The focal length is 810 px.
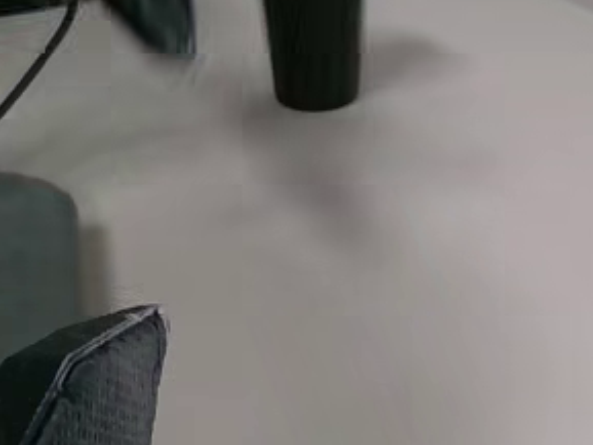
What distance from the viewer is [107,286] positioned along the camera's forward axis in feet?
1.309

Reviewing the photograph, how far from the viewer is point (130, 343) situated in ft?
0.294

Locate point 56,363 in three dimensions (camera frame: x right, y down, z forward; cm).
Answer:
(-2.2, 1.3, 7.6)

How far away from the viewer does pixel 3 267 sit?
0.361 meters

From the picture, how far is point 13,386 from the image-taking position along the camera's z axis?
7.4 centimetres

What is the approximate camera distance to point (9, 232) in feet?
1.258

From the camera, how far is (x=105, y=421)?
7.9 centimetres

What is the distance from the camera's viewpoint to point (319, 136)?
0.526 m

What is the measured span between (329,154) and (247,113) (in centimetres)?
8.4

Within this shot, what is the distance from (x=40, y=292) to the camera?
0.355m

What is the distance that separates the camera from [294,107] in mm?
561

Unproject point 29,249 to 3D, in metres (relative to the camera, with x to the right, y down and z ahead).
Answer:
(-0.120, 0.013, 0.379)

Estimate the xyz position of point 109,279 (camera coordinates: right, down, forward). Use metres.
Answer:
(-0.090, 0.028, 0.402)
